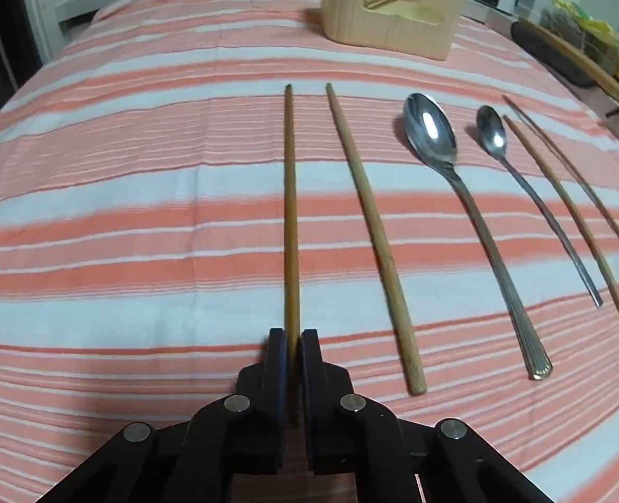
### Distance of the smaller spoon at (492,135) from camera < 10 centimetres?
No

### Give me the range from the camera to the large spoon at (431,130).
19.9 centimetres

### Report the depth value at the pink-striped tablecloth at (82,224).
14.8 centimetres

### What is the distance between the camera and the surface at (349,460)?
6.5 centimetres

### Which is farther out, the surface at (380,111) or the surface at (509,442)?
The surface at (380,111)

